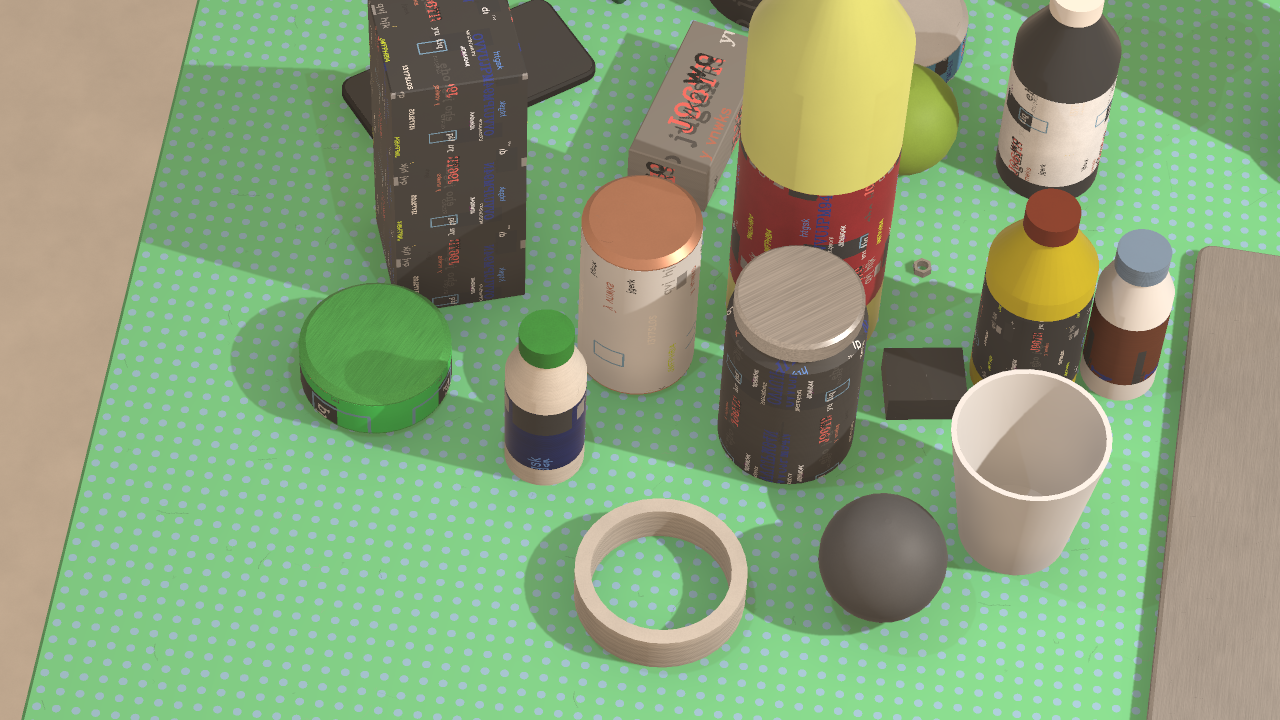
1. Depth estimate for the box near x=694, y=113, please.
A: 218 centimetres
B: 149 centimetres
A: 218 centimetres
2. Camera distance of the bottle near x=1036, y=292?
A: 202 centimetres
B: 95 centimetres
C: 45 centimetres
A: 202 centimetres
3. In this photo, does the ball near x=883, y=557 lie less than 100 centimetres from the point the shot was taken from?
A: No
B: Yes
A: No
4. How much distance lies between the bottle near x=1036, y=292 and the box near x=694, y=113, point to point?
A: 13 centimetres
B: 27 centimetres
B: 27 centimetres
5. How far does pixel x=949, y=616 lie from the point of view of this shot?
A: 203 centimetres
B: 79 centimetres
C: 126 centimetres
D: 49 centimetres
A: 203 centimetres
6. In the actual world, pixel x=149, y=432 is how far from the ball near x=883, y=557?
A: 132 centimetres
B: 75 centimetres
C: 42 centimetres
C: 42 centimetres
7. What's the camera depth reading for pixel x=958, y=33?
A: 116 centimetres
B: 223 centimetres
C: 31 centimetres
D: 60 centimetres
B: 223 centimetres
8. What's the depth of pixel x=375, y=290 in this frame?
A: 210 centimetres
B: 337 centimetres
A: 210 centimetres
